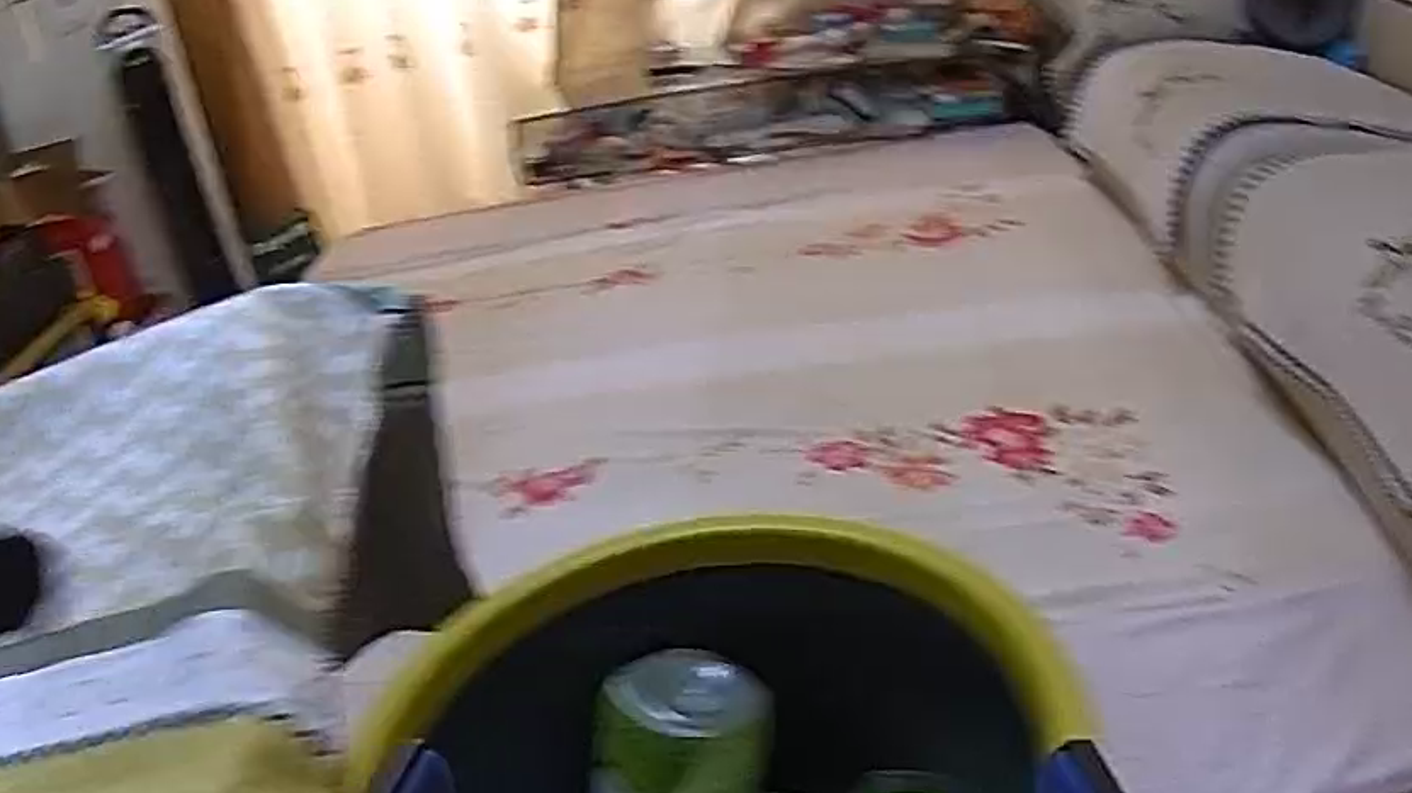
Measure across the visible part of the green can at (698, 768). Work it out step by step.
Physical size ≈ 6.5 cm
Edge pixels: (593, 765), (766, 770)
Size in the image = √((766 − 593)² + (770 − 765)²) = 173 px
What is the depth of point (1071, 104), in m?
1.91
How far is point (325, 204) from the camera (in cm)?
280.2
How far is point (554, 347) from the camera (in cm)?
170.9
